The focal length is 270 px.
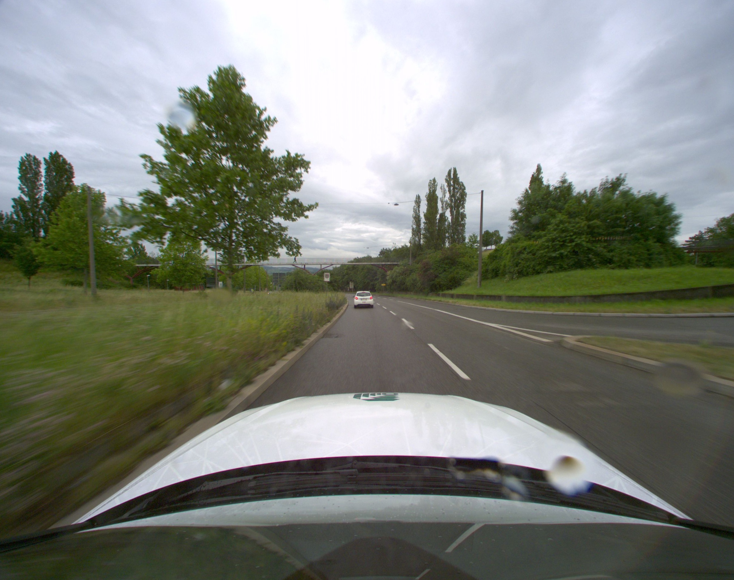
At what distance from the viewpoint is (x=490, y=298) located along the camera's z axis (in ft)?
77.0

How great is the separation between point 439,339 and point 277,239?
9.18 m

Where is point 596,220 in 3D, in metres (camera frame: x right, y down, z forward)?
(17.11, -5.09, 20.95)

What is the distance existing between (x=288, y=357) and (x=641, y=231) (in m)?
29.0

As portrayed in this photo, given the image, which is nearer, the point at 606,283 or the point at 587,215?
the point at 606,283

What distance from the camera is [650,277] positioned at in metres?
15.9

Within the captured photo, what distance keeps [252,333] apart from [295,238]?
8.36 meters

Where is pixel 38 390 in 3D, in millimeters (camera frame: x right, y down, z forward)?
(-2798, 848, 2303)

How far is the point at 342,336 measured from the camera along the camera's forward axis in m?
9.50

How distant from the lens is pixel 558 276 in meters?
20.7

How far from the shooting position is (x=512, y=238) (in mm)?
28119

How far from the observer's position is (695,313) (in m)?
11.5

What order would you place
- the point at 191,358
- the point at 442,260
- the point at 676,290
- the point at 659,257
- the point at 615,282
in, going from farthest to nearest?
1. the point at 442,260
2. the point at 659,257
3. the point at 615,282
4. the point at 676,290
5. the point at 191,358

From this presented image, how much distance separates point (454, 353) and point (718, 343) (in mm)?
6695

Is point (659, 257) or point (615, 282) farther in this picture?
point (659, 257)

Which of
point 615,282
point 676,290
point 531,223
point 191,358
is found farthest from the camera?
point 531,223

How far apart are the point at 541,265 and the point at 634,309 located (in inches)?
443

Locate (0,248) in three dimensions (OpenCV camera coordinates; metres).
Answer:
(-64.83, -6.91, 47.99)

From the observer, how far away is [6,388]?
7.12 feet

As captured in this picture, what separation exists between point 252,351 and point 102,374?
266cm

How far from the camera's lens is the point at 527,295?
19.1m

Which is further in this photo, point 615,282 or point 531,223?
point 531,223

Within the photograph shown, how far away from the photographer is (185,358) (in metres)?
3.46
